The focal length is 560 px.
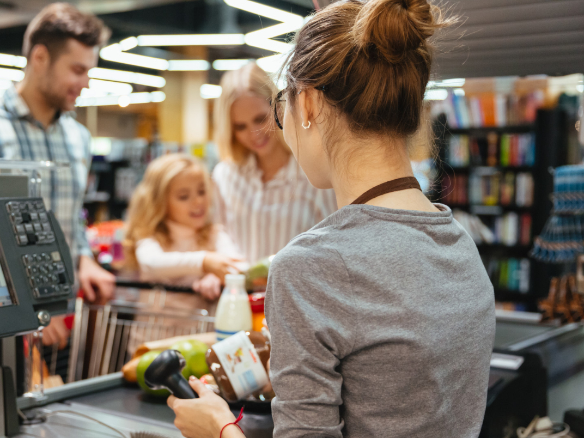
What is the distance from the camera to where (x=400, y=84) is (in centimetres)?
78

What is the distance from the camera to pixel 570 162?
5.71 meters

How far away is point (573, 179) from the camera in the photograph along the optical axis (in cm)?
343

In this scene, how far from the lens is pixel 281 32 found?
540 cm

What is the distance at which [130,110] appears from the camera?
1361 centimetres

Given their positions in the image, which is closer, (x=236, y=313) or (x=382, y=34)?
(x=382, y=34)

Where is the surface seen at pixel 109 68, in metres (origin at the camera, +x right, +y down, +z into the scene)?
(-3.11, -2.56, 9.44)

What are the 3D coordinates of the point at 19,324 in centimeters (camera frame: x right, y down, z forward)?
(-47, 18, 96)

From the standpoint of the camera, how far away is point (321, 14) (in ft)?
2.64

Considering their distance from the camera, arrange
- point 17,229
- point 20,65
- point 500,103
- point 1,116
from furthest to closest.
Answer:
1. point 20,65
2. point 500,103
3. point 1,116
4. point 17,229

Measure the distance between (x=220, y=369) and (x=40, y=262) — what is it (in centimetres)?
39

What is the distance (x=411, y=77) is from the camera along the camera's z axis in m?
0.79

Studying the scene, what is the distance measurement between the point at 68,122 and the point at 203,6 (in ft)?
17.6

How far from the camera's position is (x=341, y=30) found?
78 centimetres

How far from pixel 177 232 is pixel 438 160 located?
1.87m

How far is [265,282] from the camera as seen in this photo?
5.42 ft

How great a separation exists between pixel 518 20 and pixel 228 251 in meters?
1.70

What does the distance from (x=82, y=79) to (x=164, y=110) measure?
8187 millimetres

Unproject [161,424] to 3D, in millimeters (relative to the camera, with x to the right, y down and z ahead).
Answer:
(-254, 399, 1081)

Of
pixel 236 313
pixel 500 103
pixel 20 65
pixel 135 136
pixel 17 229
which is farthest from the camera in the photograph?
pixel 135 136

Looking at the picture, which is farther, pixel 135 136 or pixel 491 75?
pixel 135 136

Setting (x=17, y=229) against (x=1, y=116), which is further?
(x=1, y=116)

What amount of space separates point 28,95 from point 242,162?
0.96 metres
